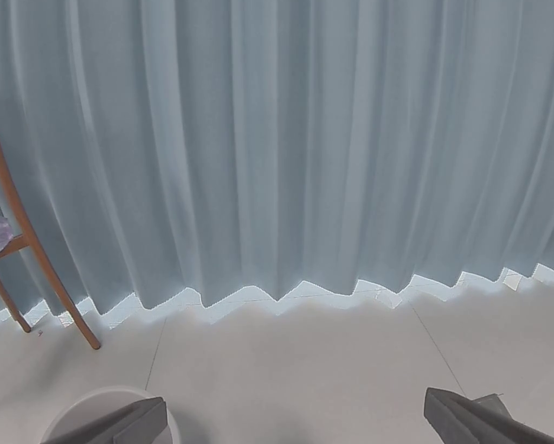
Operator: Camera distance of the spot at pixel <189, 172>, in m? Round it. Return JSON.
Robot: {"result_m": 0.64}
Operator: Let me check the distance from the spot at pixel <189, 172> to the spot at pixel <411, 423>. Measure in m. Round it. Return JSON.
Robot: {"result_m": 0.75}
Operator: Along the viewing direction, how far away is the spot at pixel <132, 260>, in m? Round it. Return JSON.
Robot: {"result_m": 0.73}
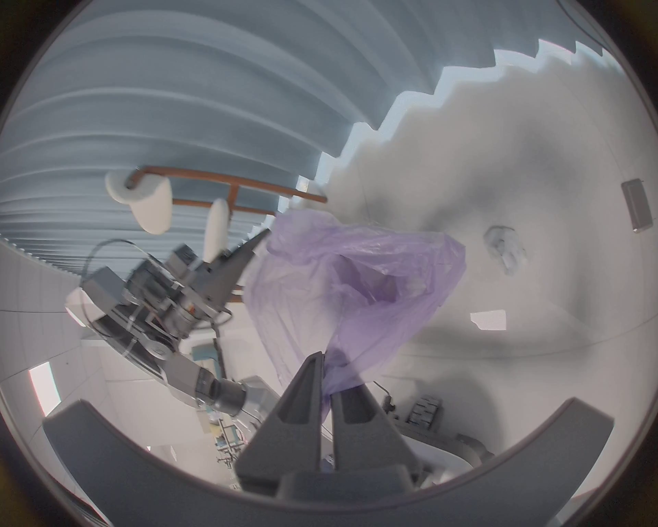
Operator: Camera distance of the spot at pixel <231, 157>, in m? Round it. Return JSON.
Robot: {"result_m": 0.60}
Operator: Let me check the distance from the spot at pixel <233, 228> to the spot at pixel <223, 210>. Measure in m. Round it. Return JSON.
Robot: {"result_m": 0.78}
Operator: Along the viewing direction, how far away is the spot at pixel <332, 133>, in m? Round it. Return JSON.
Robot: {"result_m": 0.56}
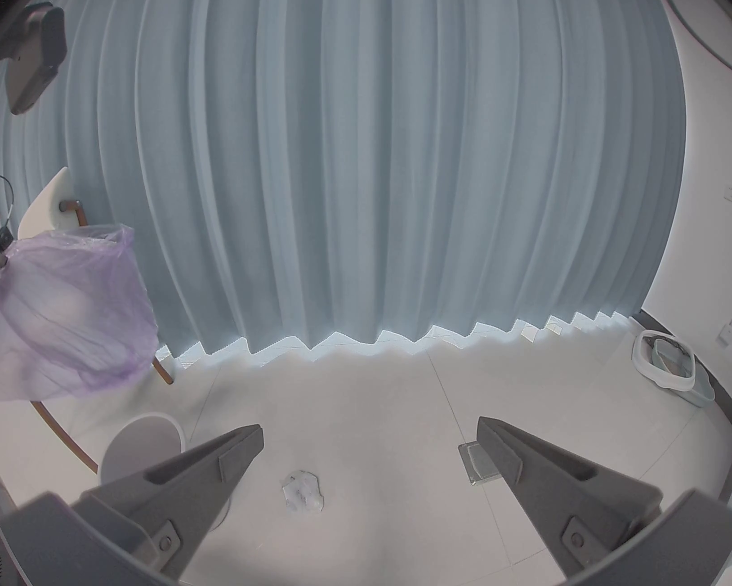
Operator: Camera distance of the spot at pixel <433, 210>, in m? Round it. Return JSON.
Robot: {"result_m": 0.61}
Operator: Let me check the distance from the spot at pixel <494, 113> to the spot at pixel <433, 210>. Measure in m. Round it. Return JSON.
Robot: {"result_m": 0.34}
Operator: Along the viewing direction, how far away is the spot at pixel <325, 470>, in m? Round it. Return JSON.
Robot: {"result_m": 0.47}
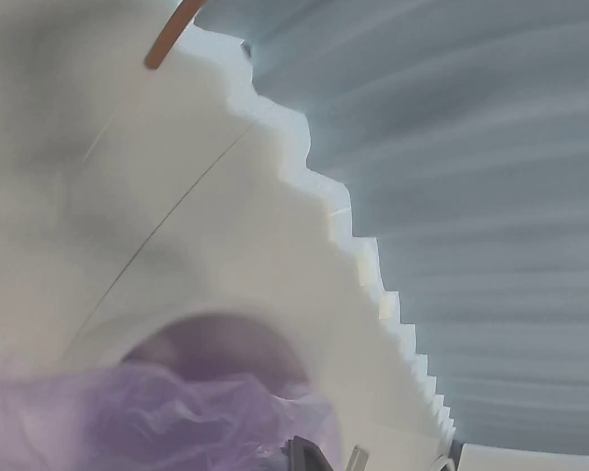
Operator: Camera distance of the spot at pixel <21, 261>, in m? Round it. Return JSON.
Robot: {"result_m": 0.26}
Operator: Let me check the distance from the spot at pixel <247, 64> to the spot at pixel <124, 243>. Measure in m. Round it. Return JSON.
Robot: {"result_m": 0.48}
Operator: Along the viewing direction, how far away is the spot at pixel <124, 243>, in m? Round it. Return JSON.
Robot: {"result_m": 0.36}
